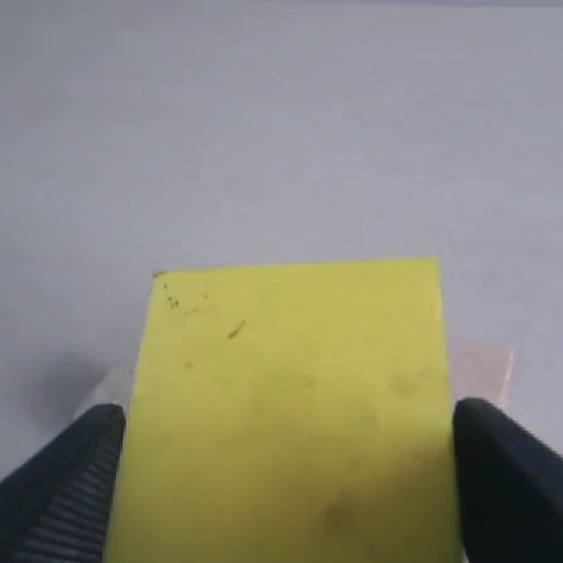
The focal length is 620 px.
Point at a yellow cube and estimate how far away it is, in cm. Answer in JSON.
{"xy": [287, 457], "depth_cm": 10.5}
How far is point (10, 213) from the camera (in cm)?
49.5
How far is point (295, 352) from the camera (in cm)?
11.5
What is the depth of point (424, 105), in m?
0.431
